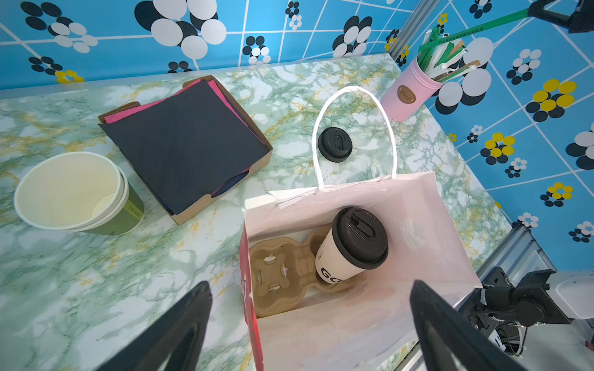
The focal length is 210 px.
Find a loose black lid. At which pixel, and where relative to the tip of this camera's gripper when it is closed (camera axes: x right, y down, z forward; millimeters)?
(334, 145), offset (66, -114, 393)

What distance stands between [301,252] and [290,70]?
0.447 m

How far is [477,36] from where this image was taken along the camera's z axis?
0.590 m

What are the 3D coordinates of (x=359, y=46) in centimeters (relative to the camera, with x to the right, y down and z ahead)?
(17.9, -40.3, 70.3)

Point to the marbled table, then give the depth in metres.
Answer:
[65,288], 0.306 metres

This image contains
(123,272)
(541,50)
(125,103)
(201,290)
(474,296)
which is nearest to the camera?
(201,290)

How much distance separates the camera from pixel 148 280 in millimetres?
336

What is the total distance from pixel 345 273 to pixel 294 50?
0.561 meters

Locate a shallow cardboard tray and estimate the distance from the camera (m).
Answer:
(197,208), 0.364 m

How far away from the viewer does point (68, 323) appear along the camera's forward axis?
296mm

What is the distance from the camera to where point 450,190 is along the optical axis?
589 mm

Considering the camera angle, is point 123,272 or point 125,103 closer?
point 123,272

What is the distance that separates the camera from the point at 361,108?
594 millimetres

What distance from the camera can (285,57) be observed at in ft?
1.976

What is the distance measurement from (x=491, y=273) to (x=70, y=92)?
1000mm

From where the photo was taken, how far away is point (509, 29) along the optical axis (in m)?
0.542

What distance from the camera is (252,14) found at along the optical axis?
0.468 meters

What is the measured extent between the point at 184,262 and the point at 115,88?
363mm

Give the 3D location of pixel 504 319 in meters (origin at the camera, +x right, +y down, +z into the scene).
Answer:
(0.400, 0.276, 0.421)

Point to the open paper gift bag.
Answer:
(417, 209)

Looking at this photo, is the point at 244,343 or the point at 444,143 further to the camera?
the point at 444,143

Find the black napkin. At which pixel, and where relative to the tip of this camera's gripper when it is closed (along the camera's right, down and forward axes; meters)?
(187, 145), offset (-0.218, -0.100, 0.282)

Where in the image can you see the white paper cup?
(337, 260)
